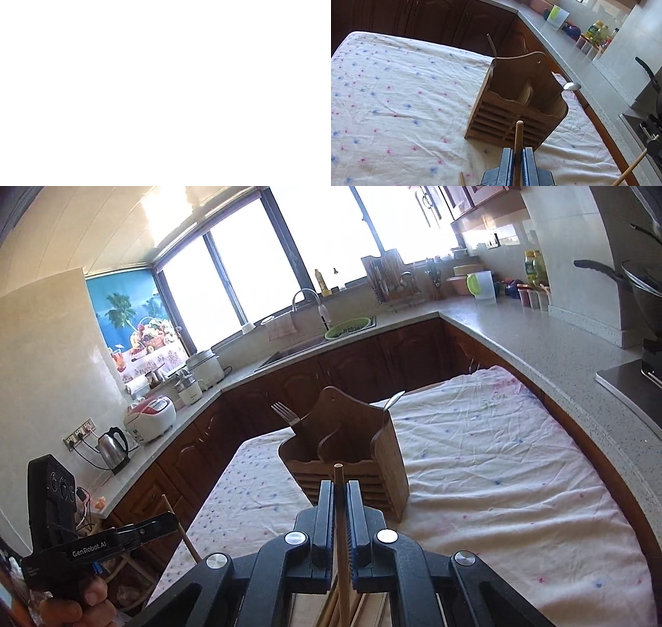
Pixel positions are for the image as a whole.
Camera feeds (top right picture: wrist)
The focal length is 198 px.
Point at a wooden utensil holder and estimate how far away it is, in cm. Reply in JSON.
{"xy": [522, 104], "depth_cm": 31.4}
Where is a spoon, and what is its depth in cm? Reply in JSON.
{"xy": [570, 86], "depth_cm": 35.8}
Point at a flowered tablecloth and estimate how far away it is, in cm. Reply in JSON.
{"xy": [375, 117], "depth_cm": 28.5}
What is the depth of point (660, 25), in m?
0.708
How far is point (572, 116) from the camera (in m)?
0.604
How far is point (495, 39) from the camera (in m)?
1.400
